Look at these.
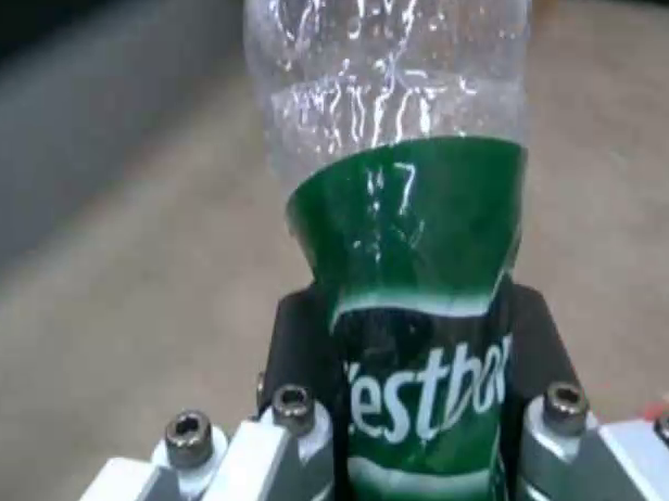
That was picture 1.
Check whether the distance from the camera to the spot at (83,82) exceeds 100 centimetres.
No.
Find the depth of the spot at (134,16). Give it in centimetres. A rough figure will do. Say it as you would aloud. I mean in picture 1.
Eighty-nine centimetres.
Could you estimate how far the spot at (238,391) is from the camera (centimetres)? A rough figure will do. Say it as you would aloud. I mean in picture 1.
Sixty-two centimetres.
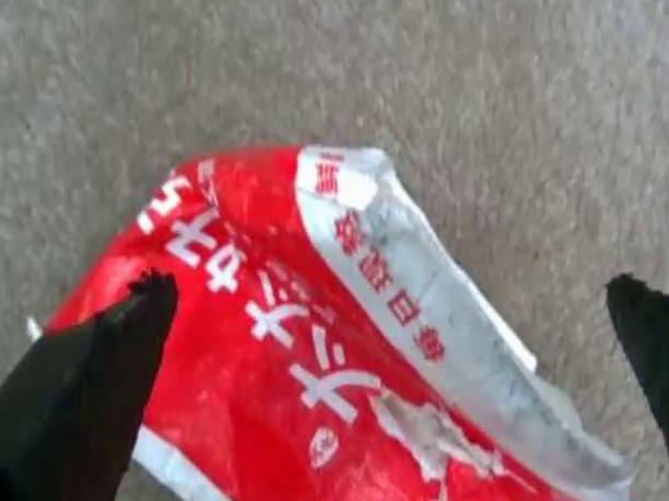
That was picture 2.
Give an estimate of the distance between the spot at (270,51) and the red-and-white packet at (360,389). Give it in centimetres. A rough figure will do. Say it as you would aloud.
Nine centimetres.
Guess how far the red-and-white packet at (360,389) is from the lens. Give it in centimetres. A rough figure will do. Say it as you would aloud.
Fifteen centimetres.
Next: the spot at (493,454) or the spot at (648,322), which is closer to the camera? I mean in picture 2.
The spot at (648,322).
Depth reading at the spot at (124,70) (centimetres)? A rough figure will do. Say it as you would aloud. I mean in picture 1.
Eighty-nine centimetres.
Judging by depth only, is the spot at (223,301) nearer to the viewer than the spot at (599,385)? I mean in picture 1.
No.
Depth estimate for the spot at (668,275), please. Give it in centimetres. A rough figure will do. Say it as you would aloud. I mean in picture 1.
Sixty-six centimetres.
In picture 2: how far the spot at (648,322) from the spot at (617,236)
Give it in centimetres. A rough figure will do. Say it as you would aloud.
Nine centimetres.
